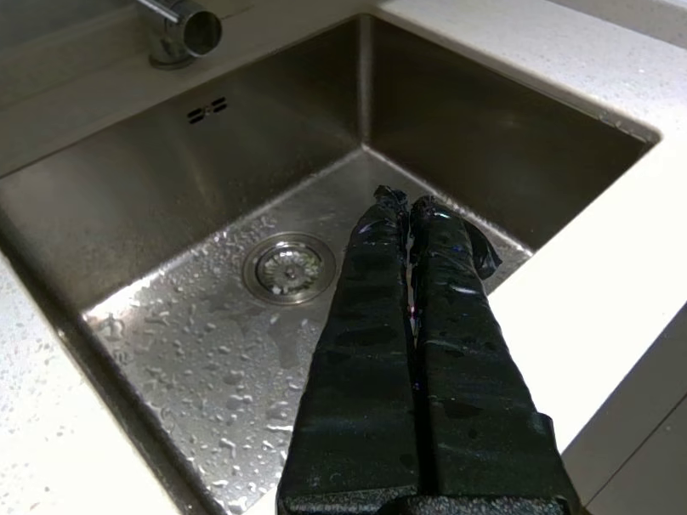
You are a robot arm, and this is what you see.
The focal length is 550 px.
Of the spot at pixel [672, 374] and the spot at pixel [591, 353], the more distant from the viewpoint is the spot at pixel [672, 374].
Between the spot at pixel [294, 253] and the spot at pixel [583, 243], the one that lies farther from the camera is the spot at pixel [294, 253].
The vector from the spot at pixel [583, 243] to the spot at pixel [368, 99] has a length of 43.3 centimetres.
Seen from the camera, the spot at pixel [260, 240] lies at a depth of 73.3 centimetres.
